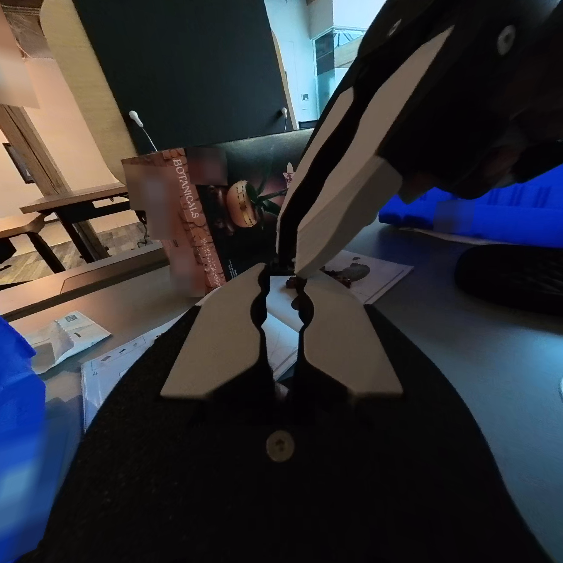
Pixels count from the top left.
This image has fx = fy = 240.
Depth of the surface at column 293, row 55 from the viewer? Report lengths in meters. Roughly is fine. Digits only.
4.38
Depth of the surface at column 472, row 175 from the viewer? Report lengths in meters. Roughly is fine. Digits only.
0.12
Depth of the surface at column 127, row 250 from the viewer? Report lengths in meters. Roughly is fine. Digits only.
2.83
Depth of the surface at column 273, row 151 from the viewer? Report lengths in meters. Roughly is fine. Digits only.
0.33
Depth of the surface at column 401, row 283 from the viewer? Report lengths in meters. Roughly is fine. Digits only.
0.31
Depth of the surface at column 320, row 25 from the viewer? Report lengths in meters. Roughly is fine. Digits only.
4.17
